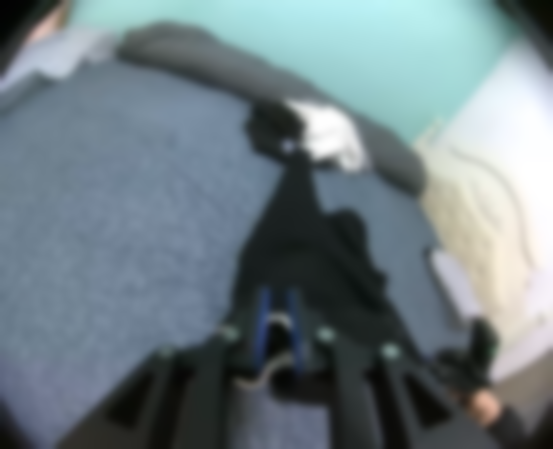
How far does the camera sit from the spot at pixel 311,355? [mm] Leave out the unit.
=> 71
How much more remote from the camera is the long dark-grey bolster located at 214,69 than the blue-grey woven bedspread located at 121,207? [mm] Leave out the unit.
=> 320
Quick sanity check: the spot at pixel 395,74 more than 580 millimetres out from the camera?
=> Yes.
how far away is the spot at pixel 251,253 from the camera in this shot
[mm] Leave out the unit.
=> 331
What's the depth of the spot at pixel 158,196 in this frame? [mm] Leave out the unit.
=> 301
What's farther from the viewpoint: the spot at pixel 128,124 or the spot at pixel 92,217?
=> spot at pixel 128,124
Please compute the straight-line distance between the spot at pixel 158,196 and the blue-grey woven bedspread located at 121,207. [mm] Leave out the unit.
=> 66
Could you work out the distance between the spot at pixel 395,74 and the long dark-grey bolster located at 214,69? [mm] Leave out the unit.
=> 972
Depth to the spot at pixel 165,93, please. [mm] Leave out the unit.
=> 481
